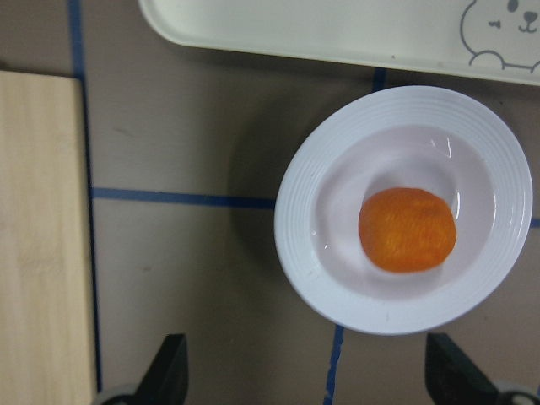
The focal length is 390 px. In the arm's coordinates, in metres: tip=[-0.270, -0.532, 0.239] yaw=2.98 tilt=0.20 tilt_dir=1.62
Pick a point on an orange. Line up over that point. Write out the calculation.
Orange: pixel (406, 224)
Going straight down, the gripper lands at: (278, 210)
Offset right in the picture ~ 0.098 m
Offset up in the picture ~ -0.002 m
Picture right, in the arm's axes = (cos(yaw), sin(yaw)) = (cos(2.98), sin(2.98)) = (-0.987, 0.161)
Picture up, in the arm's axes = (-sin(yaw), cos(yaw)) = (-0.161, -0.987)
Move = offset right * picture right + offset up * picture up = 0.098 * (-0.987, 0.161) + (-0.002) * (-0.161, -0.987) = (-0.096, 0.018) m
New position = tip + move = (-0.270, -0.532) + (-0.096, 0.018) = (-0.366, -0.514) m
Length of the move = sqrt((-0.096)**2 + 0.018**2) = 0.098 m
Already lined up (within 0.02 m)? 0.098 >= 0.02, so no
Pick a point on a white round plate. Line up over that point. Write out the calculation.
White round plate: pixel (432, 139)
Going straight down, the gripper lands at: (278, 210)
Offset right in the picture ~ 0.127 m
Offset up in the picture ~ 0.057 m
Picture right, in the arm's axes = (cos(yaw), sin(yaw)) = (cos(2.98), sin(2.98)) = (-0.987, 0.161)
Picture up, in the arm's axes = (-sin(yaw), cos(yaw)) = (-0.161, -0.987)
Move = offset right * picture right + offset up * picture up = 0.127 * (-0.987, 0.161) + 0.057 * (-0.161, -0.987) = (-0.135, -0.036) m
New position = tip + move = (-0.270, -0.532) + (-0.135, -0.036) = (-0.405, -0.568) m
Length of the move = sqrt((-0.135)**2 + (-0.036)**2) = 0.140 m
Already lined up (within 0.02 m)? 0.140 >= 0.02, so no
